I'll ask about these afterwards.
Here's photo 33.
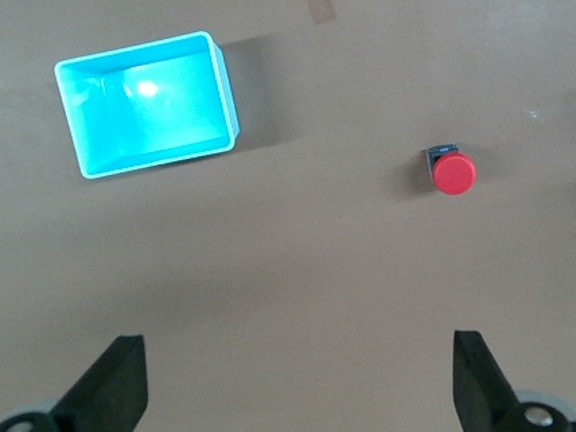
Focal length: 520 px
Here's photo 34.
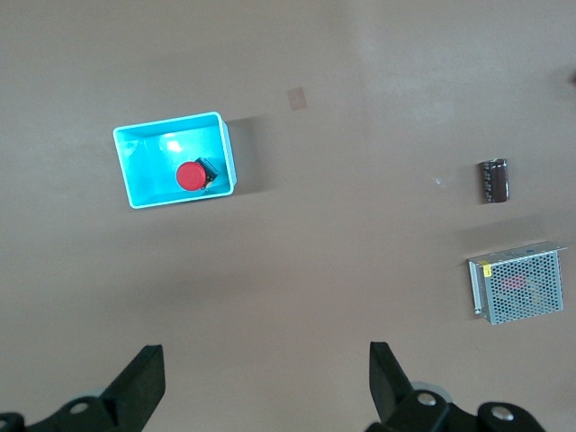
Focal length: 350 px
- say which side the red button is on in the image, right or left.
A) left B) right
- A)
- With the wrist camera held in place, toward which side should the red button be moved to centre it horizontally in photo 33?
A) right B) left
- B)
